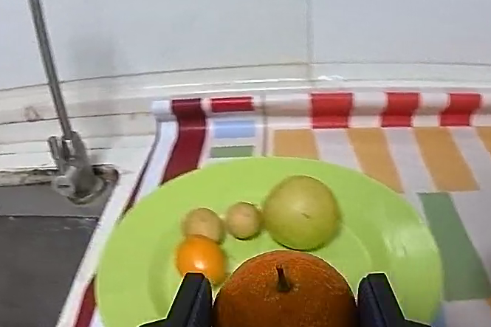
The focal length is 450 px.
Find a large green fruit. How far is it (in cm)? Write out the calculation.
Position in the image: (299, 209)
Edge pixels: (280, 182), (322, 245)
Size in the image = sqrt((322 - 280)^2 + (245 - 182)^2) = 76 px
True size ≈ 5.0 cm
Distance = focal length * true size / size in the image = 450 * 5.0 / 76 = 29.6 cm
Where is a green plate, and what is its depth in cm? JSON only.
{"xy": [385, 235], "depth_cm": 30.6}
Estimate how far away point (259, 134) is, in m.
0.450
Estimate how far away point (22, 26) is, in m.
0.406
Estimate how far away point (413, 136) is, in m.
0.436
